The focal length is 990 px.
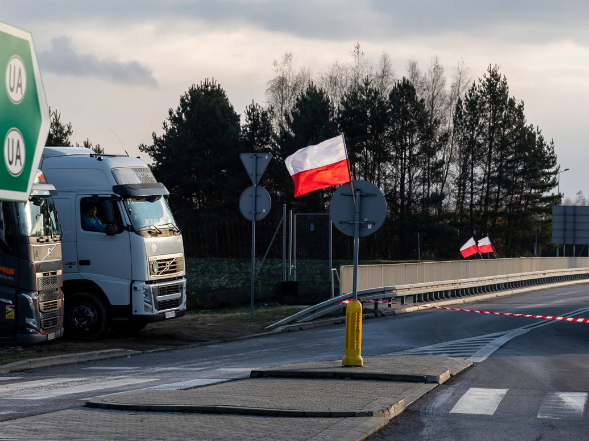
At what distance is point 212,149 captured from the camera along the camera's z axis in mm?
62402

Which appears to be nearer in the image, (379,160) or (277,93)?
(379,160)

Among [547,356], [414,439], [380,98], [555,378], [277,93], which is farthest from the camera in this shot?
[277,93]

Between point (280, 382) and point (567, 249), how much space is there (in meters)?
65.5

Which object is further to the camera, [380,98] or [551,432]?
[380,98]

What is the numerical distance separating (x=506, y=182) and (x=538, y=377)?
54.8m

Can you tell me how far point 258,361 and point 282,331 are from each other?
19.9 ft

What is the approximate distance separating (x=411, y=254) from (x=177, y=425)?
166 feet

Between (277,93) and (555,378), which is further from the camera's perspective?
(277,93)

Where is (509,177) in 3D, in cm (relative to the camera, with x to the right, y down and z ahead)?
(1475, -292, 6736)

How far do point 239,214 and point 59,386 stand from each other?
46.3 metres

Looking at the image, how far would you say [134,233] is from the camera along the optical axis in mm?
19972

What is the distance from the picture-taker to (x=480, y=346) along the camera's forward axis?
723 inches

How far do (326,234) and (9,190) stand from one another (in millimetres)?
28200

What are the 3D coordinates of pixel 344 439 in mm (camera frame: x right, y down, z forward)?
(459, 1996, 9028)

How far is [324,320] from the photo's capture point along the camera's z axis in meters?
24.4

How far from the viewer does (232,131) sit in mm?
61989

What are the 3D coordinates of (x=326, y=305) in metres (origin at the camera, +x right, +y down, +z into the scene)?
(0.81, 2.17, 25.29)

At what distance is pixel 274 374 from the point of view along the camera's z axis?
44.4ft

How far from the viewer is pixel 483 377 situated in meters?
13.9

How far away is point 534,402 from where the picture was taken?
1171 cm

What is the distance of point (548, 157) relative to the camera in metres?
68.8

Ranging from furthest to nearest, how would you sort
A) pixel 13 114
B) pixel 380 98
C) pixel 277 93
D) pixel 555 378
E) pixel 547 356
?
1. pixel 277 93
2. pixel 380 98
3. pixel 547 356
4. pixel 555 378
5. pixel 13 114
